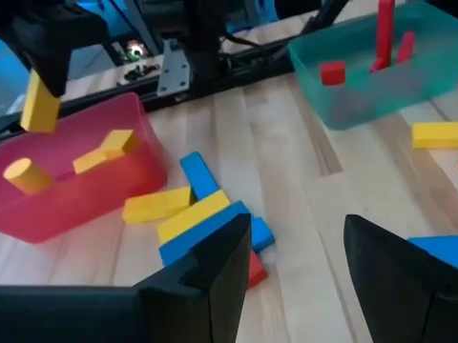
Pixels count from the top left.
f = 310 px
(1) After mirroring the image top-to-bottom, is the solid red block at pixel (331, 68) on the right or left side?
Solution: right
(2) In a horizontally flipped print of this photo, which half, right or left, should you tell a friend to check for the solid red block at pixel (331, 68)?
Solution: left
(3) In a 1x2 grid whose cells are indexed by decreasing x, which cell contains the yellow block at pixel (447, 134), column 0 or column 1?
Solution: column 0
